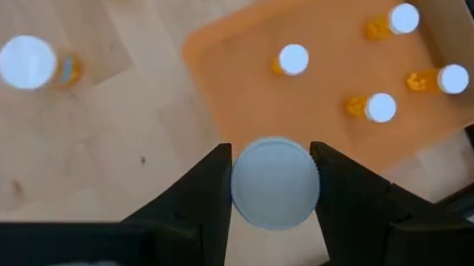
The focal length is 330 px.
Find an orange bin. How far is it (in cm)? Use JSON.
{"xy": [263, 104], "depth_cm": 34.8}
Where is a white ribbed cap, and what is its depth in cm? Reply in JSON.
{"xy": [274, 173], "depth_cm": 9.3}
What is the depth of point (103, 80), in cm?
33.6
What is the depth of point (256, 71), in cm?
34.7
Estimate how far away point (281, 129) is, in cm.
35.0
